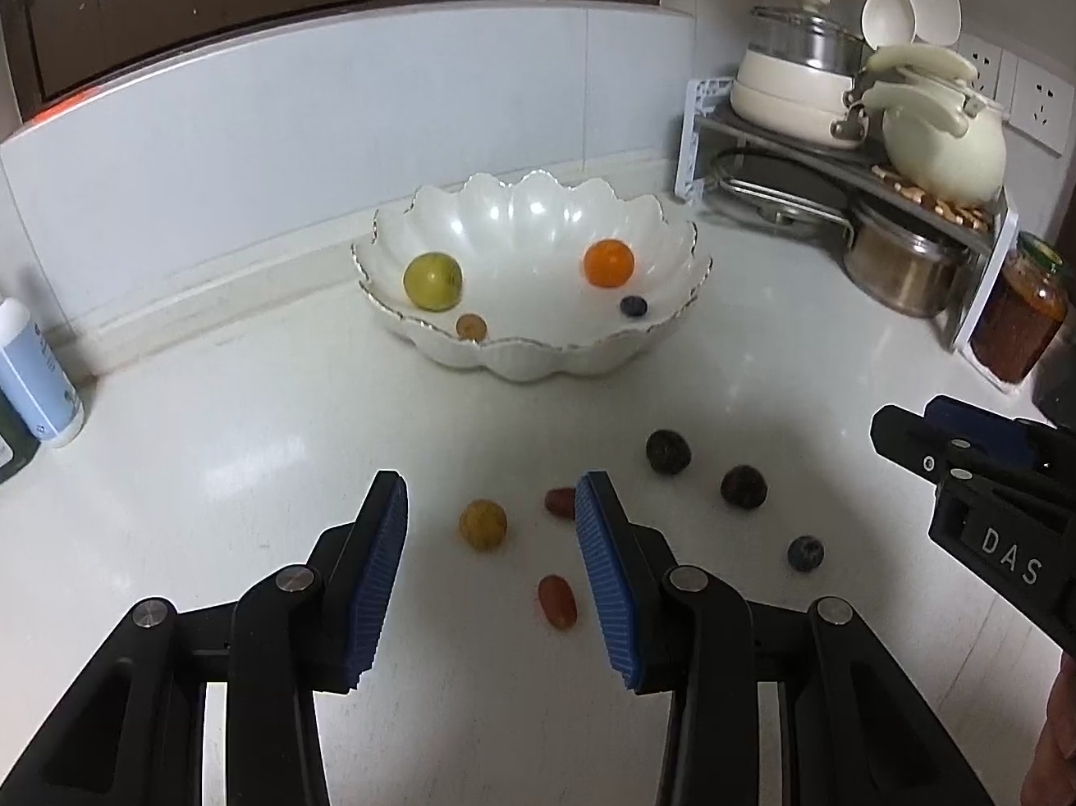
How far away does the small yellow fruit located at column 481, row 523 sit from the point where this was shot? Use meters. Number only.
0.255
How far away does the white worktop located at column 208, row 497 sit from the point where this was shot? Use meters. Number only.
0.290
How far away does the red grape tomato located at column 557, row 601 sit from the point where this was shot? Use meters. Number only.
0.226
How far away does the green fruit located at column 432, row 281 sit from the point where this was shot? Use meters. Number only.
0.395
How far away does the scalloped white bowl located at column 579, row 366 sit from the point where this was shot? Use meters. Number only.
0.322
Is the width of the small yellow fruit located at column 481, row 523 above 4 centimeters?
no
